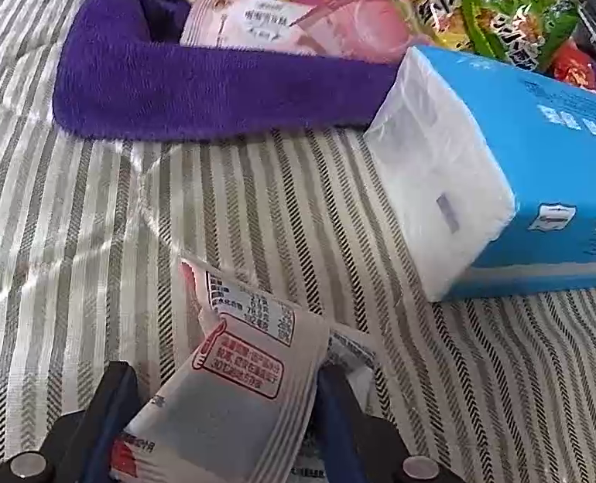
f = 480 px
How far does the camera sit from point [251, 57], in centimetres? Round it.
17

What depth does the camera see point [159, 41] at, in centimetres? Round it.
19

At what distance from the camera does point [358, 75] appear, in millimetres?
187

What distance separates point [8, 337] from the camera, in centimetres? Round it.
12

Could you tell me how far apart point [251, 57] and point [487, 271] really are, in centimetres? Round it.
11

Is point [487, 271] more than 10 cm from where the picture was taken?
yes

